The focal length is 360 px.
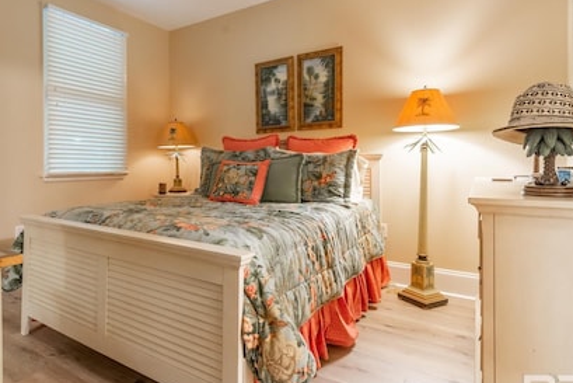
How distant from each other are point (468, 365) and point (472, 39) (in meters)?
2.19

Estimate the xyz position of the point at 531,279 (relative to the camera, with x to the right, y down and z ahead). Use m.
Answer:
(0.67, 0.24, 1.16)

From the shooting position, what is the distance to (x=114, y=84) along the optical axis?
3550 millimetres

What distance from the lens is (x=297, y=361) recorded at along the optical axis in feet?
4.31

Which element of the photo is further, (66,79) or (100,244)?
(66,79)

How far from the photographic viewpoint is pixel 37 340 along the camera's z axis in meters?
1.91

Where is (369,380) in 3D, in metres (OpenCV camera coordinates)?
(0.36, 0.89, 1.85)

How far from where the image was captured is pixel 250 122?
378cm

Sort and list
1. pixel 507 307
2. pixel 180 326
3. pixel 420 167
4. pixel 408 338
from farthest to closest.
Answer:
pixel 420 167 → pixel 408 338 → pixel 180 326 → pixel 507 307

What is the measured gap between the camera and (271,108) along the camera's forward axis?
11.9ft

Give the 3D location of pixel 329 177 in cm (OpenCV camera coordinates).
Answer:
(28, -11, 267)

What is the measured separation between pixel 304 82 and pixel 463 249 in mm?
1907

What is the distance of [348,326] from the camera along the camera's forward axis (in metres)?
2.16

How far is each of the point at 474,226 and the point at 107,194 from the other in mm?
3306

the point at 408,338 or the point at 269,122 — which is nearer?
the point at 408,338

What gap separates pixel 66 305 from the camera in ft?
5.84

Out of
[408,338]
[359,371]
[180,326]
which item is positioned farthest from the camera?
[408,338]

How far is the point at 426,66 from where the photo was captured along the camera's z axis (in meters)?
3.02

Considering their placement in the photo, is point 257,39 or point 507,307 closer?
point 507,307

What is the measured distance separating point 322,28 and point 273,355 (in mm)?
2940

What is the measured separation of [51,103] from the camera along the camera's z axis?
2.94m

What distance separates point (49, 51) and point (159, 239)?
2.61 metres

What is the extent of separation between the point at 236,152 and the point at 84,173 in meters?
1.58
